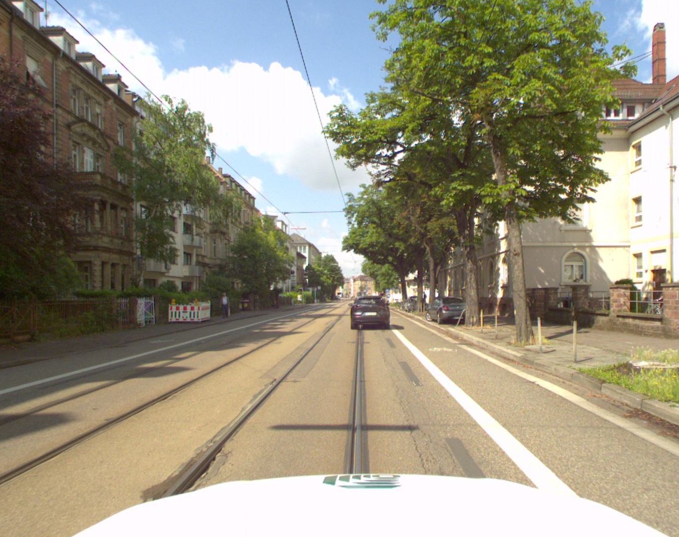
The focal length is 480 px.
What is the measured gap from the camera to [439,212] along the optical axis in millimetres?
32751

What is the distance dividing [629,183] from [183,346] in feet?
80.5

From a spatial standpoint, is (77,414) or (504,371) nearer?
(77,414)

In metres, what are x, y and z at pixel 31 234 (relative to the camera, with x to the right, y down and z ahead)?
(-7.98, -0.85, 12.70)

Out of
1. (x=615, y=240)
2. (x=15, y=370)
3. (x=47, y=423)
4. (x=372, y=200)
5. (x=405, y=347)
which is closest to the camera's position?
(x=47, y=423)

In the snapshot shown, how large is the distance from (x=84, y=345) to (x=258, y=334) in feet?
20.4

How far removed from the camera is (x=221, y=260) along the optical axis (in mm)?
55849

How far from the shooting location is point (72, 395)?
25.4 ft

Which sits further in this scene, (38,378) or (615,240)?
(615,240)

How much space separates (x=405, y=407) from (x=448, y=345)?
885 centimetres

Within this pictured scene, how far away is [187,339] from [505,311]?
19.2 m

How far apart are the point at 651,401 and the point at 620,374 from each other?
134cm

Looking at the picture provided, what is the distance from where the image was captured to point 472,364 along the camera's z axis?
10.7 meters

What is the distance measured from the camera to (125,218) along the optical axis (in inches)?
1397

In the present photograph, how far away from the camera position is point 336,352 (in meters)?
12.8

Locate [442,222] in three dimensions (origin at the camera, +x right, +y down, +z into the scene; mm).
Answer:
(6325, -2719, 29007)

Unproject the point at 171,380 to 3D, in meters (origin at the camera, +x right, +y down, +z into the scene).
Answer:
(-3.10, 2.06, 8.80)

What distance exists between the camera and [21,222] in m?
12.6

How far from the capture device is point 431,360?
11181mm

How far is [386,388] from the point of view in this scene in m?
7.79

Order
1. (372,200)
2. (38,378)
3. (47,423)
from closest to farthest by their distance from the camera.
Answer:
(47,423)
(38,378)
(372,200)

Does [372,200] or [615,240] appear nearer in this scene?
[615,240]

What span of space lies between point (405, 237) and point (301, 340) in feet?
74.2
